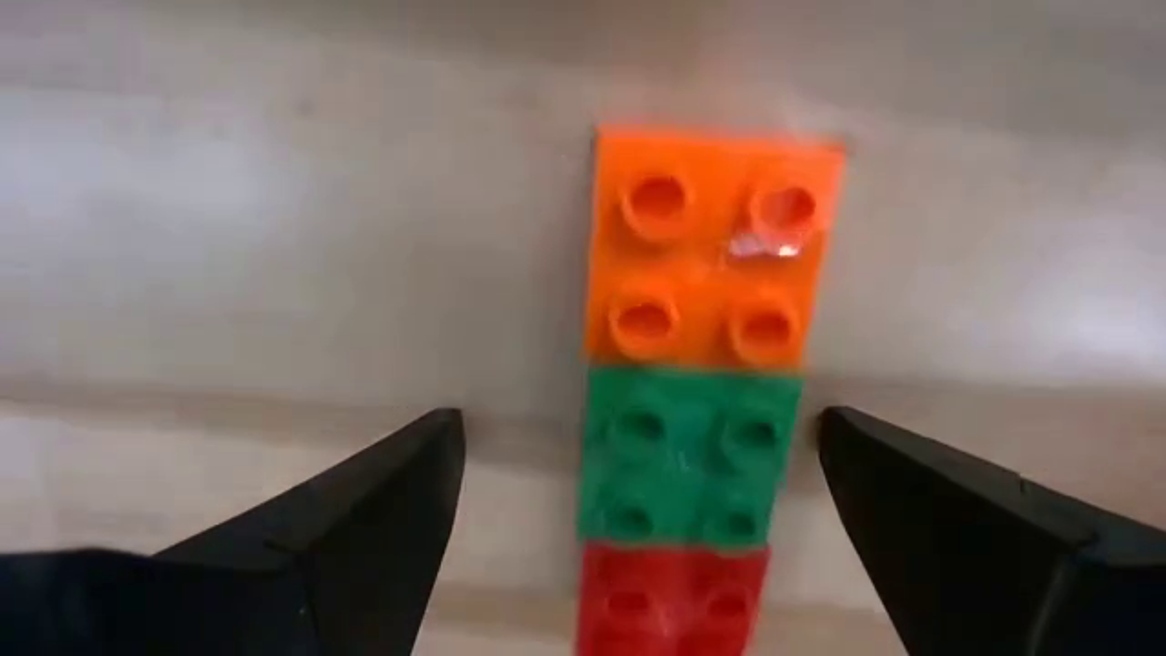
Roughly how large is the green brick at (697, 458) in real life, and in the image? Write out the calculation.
Actual size ≈ 3.0 cm
Opposite edges: (584, 451), (784, 465)
Size in the image = √((784 - 584)² + (465 - 451)²) = 200 px
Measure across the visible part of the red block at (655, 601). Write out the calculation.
Actual size ≈ 3.0 cm
Opposite edges: (581, 599), (757, 605)
Size in the image = √((757 - 581)² + (605 - 599)²) = 176 px
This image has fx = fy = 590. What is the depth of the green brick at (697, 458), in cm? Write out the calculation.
Depth = focal length × actual size / size in the image = 590 × 3.0 / 200 = 8.8 cm
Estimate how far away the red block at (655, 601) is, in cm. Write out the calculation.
Depth = focal length × actual size / size in the image = 590 × 3.0 / 176 = 10.1 cm
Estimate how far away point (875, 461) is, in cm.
8.9
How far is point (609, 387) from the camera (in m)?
0.084
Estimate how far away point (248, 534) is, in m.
0.061
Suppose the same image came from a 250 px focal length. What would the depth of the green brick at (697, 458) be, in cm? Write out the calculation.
Depth = focal length × actual size / size in the image = 250 × 3.0 / 200 = 3.8 cm
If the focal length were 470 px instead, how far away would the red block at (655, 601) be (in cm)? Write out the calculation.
Depth = focal length × actual size / size in the image = 470 × 3.0 / 176 = 8.0 cm
